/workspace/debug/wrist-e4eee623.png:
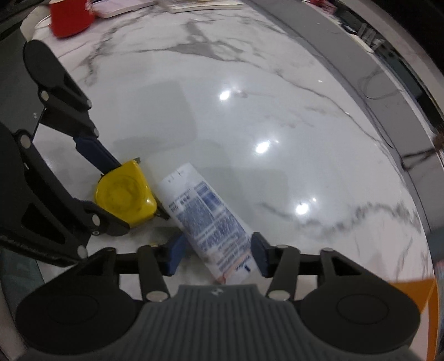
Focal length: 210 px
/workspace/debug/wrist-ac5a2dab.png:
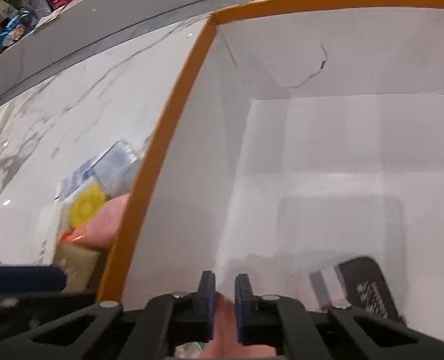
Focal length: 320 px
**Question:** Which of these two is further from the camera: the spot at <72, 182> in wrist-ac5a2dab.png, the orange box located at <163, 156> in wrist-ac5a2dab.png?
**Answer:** the spot at <72, 182> in wrist-ac5a2dab.png

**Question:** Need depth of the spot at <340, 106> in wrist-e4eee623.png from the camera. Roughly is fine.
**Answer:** 33 cm

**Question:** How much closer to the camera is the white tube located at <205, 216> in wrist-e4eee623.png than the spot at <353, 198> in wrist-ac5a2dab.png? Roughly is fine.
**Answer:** 8 cm

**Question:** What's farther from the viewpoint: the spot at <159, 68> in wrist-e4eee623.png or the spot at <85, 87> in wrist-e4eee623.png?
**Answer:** the spot at <159, 68> in wrist-e4eee623.png

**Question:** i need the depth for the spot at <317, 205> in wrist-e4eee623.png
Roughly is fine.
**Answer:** 23 cm

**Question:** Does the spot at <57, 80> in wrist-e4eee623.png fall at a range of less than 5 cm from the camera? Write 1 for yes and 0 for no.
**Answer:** 0

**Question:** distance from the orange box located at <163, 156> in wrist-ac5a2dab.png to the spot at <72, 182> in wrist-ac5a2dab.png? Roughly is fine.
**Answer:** 23 cm

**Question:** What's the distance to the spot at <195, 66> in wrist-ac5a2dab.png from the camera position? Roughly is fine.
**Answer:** 24 cm

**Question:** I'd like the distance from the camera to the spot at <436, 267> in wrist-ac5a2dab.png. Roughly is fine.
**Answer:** 19 cm

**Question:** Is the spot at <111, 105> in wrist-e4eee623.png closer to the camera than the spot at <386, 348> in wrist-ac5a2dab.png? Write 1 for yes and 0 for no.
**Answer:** 0

